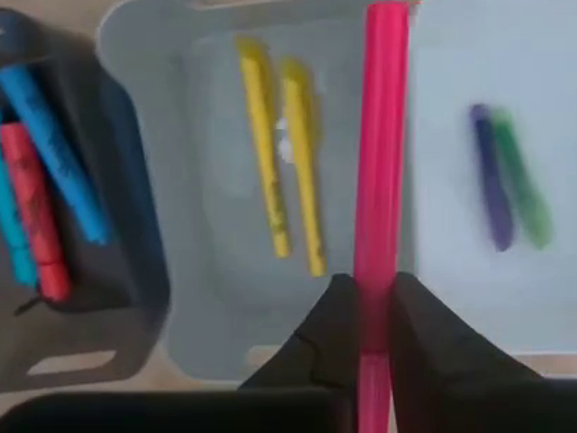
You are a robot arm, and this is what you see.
Q: Can you tell me whether the pink marker at pixel (380, 172) or the green marker at pixel (522, 183) is closer to the camera?
A: the pink marker
Q: Determine whether the spot at (499, 327) is located at a distance greater than 50 centimetres from the camera.
A: no
Q: Quick one: depth of the purple marker at pixel (486, 179) (centimeters)? A rough figure will do.
A: approximately 27 centimetres
Q: Camera-to-spot at (29, 314) range (centimeters)? A rough figure will do.
A: approximately 34 centimetres
Q: What's the camera depth reading for the spot at (220, 34) (centimeters)? A rough figure will do.
A: approximately 27 centimetres
Q: For the log: distance between the purple marker at pixel (486, 179) and the spot at (325, 335) (centimeters)? A rough figure will do.
A: approximately 23 centimetres
